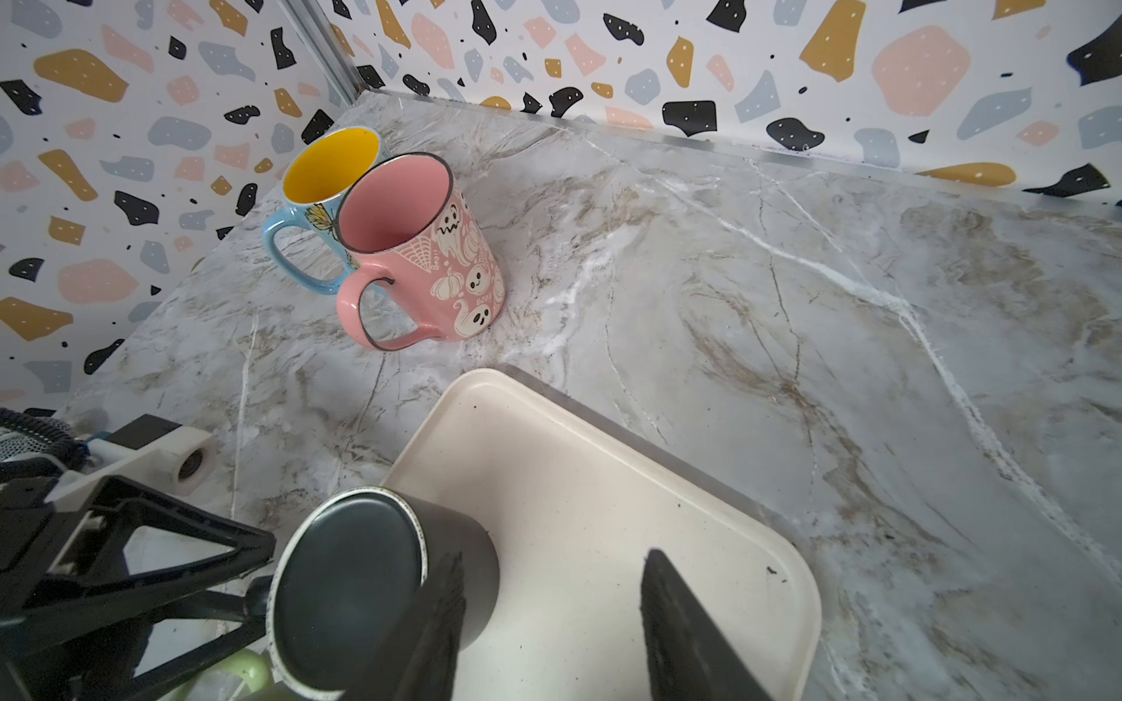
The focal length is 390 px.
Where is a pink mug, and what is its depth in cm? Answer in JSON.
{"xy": [450, 295], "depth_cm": 29.3}
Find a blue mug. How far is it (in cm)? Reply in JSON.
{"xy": [340, 154], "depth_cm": 33.7}
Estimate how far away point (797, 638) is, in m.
0.207
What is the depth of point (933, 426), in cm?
24.1
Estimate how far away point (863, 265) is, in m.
0.298
